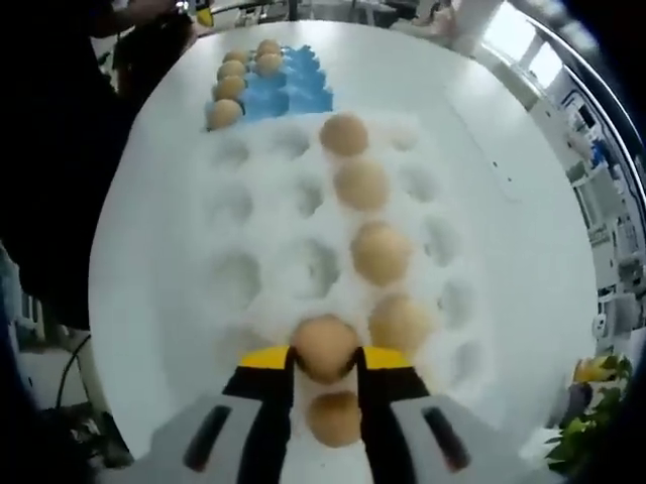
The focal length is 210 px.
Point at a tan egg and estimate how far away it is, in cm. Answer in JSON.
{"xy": [380, 249], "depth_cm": 12.8}
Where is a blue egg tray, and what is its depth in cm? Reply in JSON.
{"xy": [295, 91], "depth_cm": 18.2}
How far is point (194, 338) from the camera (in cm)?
13.8
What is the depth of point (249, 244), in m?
0.134
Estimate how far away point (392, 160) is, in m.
0.164
